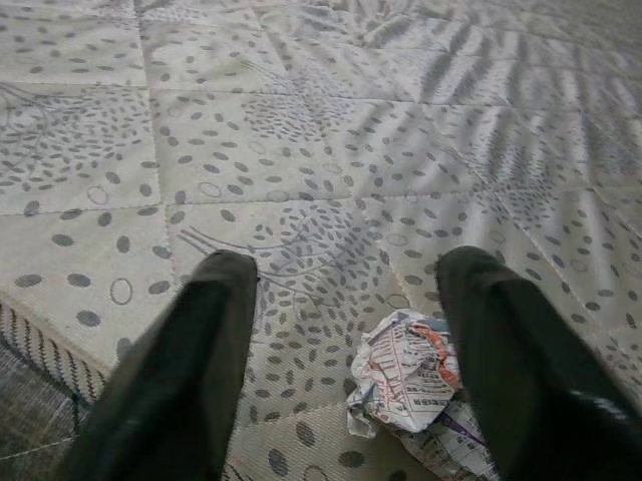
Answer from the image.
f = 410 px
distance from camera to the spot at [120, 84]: 227 millimetres
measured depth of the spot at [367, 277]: 178 millimetres
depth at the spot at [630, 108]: 419 millimetres
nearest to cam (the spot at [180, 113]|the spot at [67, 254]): The spot at [67, 254]
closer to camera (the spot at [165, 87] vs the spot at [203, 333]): The spot at [203, 333]
